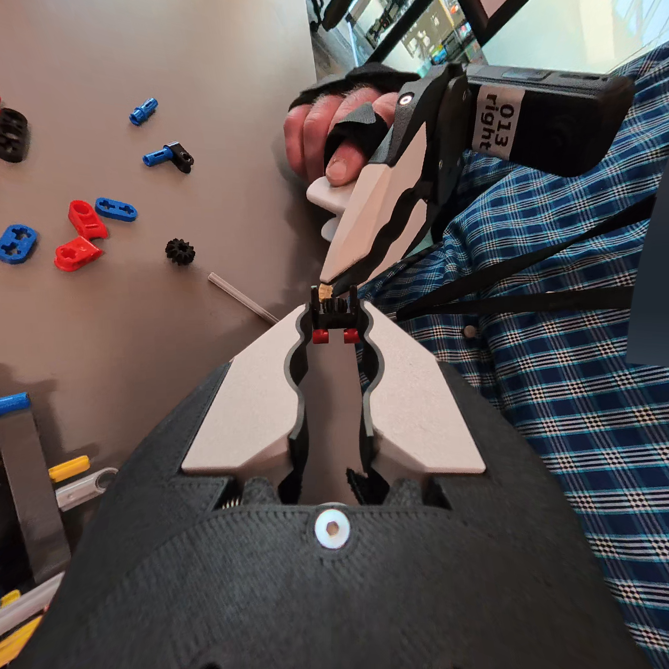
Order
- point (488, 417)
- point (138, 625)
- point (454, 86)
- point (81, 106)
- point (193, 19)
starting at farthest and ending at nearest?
point (193, 19)
point (454, 86)
point (81, 106)
point (488, 417)
point (138, 625)

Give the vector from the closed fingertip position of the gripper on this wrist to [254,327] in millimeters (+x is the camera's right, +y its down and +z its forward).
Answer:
(-48, 11, 17)

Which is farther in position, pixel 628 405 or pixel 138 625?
pixel 628 405

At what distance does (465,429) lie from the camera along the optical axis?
71 millimetres

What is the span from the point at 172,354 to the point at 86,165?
0.321 feet

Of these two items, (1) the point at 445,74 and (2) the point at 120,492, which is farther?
(1) the point at 445,74

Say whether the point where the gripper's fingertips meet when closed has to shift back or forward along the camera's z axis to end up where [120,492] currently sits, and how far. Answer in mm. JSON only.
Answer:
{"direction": "back", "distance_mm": 93}

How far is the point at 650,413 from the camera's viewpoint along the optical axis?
0.15 metres

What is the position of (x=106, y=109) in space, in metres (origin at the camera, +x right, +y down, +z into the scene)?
(-0.120, -0.118, 0.147)

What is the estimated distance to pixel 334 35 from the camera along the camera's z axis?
281.2cm

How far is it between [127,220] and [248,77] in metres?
0.20

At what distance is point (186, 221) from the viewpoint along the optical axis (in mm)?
160

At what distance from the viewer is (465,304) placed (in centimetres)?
21.9

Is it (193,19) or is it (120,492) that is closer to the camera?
(120,492)

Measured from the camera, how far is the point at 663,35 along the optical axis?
260.7cm

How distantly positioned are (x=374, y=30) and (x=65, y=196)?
476.3cm

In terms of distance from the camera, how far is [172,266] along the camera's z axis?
14.6cm

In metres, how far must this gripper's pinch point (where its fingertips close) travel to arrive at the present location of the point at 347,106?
0.13

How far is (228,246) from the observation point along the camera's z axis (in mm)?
174

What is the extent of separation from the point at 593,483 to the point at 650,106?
26.5 cm

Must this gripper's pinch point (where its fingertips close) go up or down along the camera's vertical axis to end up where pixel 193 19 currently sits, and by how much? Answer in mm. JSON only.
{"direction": "up", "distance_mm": 230}

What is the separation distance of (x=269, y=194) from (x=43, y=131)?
0.12 m

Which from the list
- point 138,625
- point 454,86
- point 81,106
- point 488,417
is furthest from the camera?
point 454,86

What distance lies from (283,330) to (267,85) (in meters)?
0.28

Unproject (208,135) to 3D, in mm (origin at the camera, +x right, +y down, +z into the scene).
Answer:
(-86, -136, 191)

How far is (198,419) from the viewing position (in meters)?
0.07

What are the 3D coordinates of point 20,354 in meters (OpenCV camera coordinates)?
(-0.110, 0.007, 0.098)
